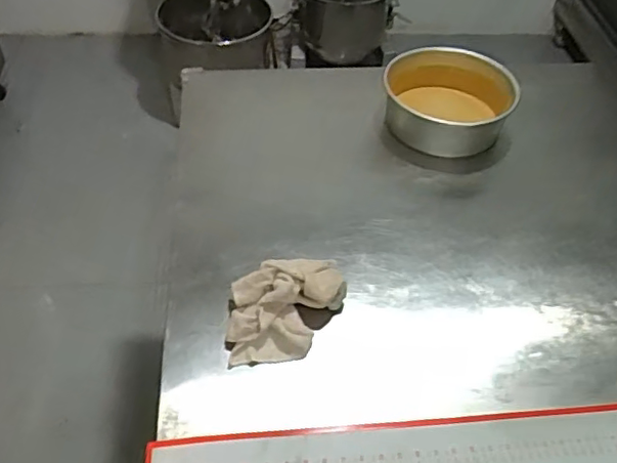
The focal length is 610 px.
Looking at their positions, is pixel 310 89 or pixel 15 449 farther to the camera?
pixel 15 449

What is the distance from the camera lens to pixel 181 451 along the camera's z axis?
0.637 metres

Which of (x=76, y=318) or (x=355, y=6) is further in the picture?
(x=355, y=6)

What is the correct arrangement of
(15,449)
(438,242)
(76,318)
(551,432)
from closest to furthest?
(551,432), (438,242), (15,449), (76,318)

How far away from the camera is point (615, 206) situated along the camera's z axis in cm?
96.7

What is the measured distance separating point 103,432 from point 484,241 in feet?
3.517

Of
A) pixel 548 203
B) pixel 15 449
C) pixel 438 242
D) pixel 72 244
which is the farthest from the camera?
pixel 72 244

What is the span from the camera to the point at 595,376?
2.401ft

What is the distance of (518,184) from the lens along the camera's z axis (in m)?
0.987

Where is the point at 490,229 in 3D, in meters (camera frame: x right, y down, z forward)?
(0.266, -0.002, 0.892)

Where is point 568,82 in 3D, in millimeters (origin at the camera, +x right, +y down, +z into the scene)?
(502, -288, 1179)

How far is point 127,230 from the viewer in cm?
192.9

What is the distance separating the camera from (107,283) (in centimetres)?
180.3

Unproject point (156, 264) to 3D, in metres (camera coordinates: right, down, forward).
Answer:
(-0.451, 0.098, 1.800)

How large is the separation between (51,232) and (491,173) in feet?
4.976

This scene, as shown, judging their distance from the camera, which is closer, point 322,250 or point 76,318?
point 322,250

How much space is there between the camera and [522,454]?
66.5cm

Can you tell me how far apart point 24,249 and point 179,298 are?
4.488 ft

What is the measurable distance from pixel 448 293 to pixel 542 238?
0.645ft

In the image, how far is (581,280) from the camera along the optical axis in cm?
83.4

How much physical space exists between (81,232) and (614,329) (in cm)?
166.1

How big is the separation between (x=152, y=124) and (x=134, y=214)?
1.803 ft

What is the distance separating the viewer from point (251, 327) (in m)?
0.723
